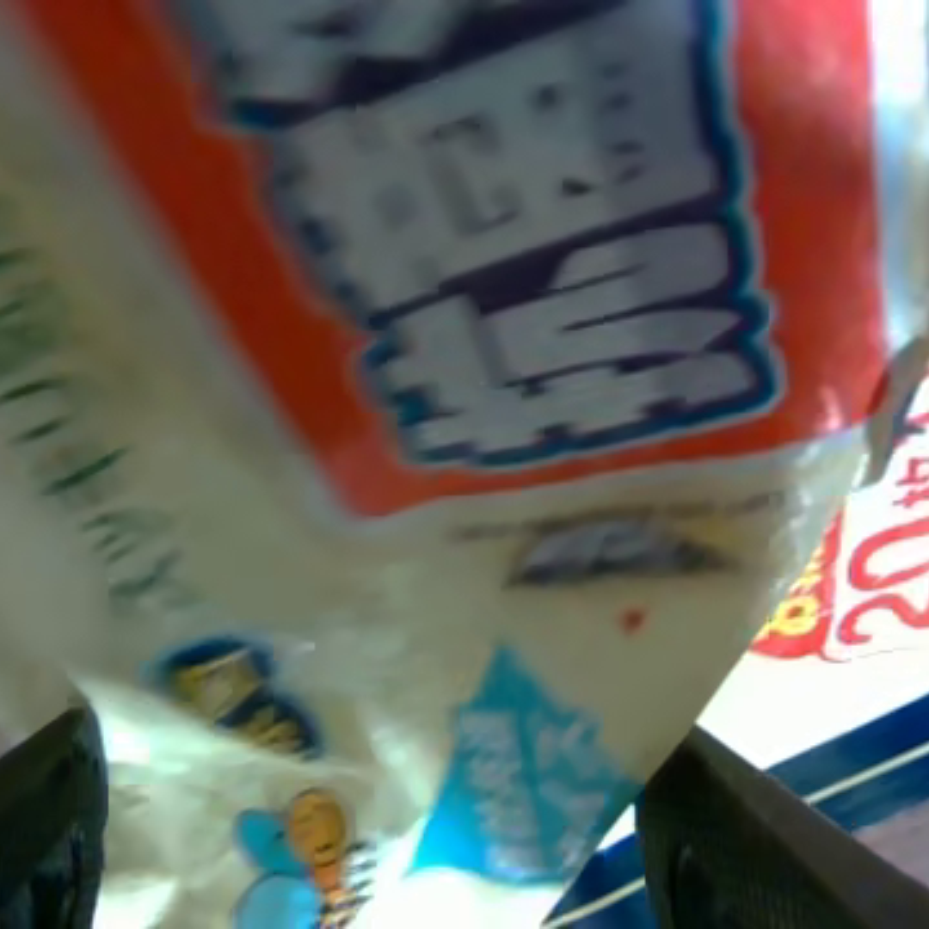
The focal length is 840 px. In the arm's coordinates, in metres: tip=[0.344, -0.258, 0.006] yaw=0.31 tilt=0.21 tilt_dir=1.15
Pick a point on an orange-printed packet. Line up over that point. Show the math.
Orange-printed packet: at (323, 339)
Spot straight below the gripper: (354, 762)
Error right in the picture ≈ -0.006 m
Error up in the picture ≈ 0.051 m
Picture right, in the arm's axes = (cos(yaw), sin(yaw)) = (cos(0.31), sin(0.31)) = (0.952, 0.305)
Picture up, in the arm's axes = (-sin(yaw), cos(yaw)) = (-0.305, 0.952)
Move = error right × picture right + error up × picture up = -0.006 × (0.952, 0.305) + 0.051 × (-0.305, 0.952) = (-0.021, 0.047) m
Target = tip + move = (0.344, -0.258) + (-0.021, 0.047) = (0.323, -0.211) m
Distance to move = √((-0.021)² + 0.047²) = 0.051 m
Lined up already (within 0.02 m)? 0.051 ≥ 0.02, so no
